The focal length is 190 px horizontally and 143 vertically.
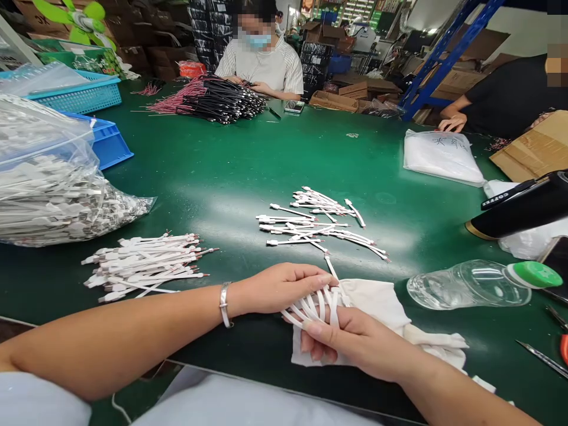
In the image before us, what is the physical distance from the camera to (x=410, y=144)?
67.3 cm

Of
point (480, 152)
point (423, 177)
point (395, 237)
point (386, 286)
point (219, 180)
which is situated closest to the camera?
point (386, 286)

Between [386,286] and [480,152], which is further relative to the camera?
[480,152]

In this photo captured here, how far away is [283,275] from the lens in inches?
8.45

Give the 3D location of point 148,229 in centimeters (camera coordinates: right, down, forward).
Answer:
(-23.7, 3.9, 32.8)

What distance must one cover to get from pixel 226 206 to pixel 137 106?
728 millimetres

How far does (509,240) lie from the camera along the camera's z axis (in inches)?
15.58

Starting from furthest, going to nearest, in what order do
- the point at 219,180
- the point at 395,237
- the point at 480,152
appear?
the point at 480,152 > the point at 219,180 > the point at 395,237

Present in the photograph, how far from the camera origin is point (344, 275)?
1.004 ft

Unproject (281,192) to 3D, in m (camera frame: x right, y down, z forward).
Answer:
(-0.005, -0.062, 0.435)

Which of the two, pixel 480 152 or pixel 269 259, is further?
pixel 480 152

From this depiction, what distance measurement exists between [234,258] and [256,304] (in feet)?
0.417

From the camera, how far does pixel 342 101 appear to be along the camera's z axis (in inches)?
70.77

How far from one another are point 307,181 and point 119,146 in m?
0.459

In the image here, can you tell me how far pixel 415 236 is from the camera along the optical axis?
15.46 inches

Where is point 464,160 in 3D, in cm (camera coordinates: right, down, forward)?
(58.4, -22.4, 60.2)

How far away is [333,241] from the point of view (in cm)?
35.0

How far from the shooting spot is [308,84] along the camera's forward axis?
6.669ft

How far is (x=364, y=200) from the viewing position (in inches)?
17.78

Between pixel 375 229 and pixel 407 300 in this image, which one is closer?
pixel 407 300

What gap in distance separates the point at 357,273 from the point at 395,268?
74 mm

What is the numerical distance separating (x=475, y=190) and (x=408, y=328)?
1.927 ft

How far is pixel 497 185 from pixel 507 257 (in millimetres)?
289
